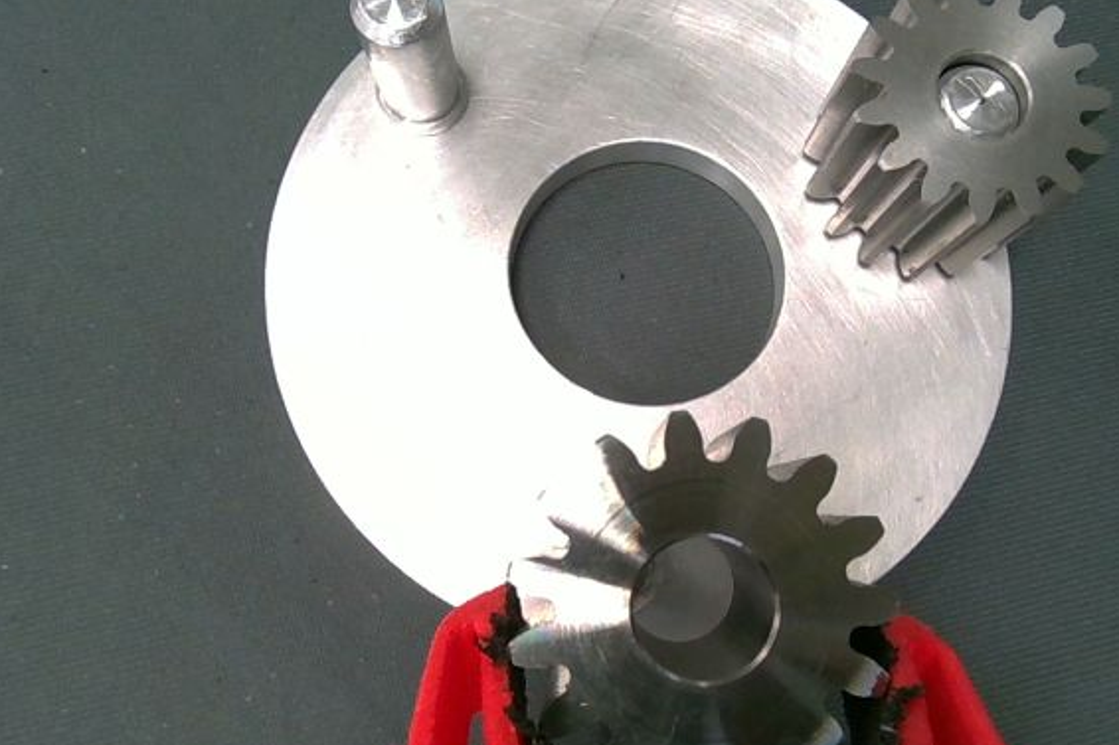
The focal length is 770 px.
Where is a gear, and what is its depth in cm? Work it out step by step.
Location: (951, 135)
Endpoints: (867, 32), (1031, 222)
Size in the image = √((1031 − 867)² + (222 − 32)²) = 251 px
True size ≈ 3.8 cm
Depth = focal length × true size ÷ size in the image = 770 × 3.8 ÷ 251 = 11.7 cm
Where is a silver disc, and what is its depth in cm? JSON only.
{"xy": [696, 62], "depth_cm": 14.0}
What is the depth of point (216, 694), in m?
0.128
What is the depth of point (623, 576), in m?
0.080
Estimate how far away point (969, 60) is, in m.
0.117
